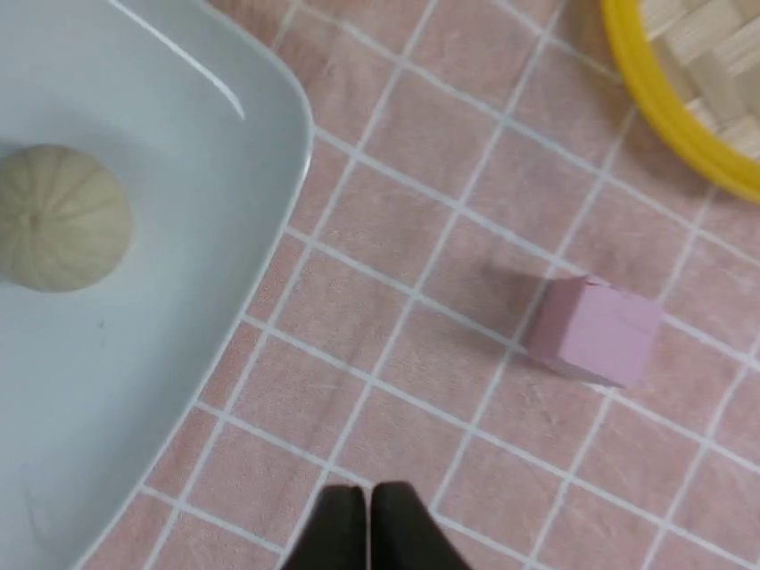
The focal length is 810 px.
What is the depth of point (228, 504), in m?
0.327
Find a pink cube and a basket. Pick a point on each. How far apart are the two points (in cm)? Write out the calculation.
Pink cube: at (593, 333), depth ≈ 30.7 cm
Basket: at (752, 72), depth ≈ 33.6 cm
Gap in the image plane ≈ 13.1 cm
Depth gap = 33.6 - 30.7 = 2.9 cm
Total distance = √(gap in the image plane² + depth gap²) = √(13.1² + 2.9²) = 13.4 cm
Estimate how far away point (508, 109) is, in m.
0.333
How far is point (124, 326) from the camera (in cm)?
31.4
